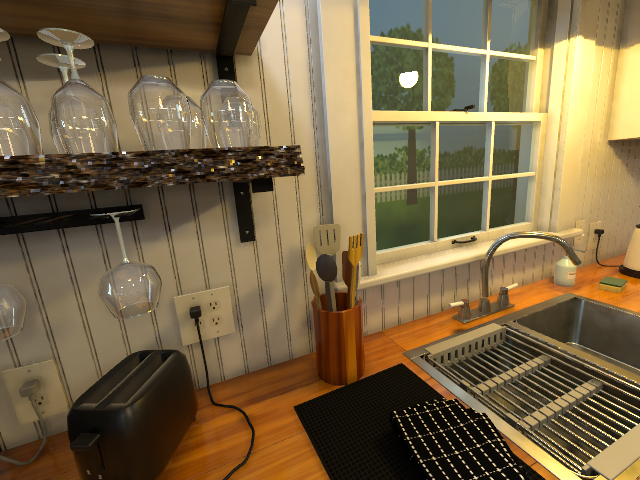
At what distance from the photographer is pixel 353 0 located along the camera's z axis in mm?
760

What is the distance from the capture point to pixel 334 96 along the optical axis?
0.784 meters

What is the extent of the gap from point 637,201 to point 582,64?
901mm

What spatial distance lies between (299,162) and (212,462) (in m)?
0.601

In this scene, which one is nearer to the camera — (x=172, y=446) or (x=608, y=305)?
(x=172, y=446)

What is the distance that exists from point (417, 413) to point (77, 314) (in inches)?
29.97

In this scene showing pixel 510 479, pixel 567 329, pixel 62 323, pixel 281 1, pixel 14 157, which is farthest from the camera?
pixel 567 329

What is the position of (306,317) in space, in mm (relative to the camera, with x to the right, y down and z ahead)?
(-41, 233, 891)

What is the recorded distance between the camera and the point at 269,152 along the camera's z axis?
0.481 meters

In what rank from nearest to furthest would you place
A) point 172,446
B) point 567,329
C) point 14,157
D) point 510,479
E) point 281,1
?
point 14,157
point 510,479
point 172,446
point 281,1
point 567,329

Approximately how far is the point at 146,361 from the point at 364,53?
90.9cm

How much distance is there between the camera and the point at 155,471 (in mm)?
531

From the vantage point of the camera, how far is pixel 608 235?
1506 mm

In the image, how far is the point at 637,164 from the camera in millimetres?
1498

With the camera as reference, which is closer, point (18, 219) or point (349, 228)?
point (18, 219)

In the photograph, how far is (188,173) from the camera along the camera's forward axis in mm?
435

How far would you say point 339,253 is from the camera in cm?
87.4

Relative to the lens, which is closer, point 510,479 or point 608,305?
point 510,479

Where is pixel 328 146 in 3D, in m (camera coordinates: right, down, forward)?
(0.023, -0.254, 0.805)

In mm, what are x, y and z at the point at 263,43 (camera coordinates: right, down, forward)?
(-136, -471, 712)

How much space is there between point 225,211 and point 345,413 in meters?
0.556

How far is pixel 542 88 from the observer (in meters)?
1.244

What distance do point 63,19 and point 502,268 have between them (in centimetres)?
146.5
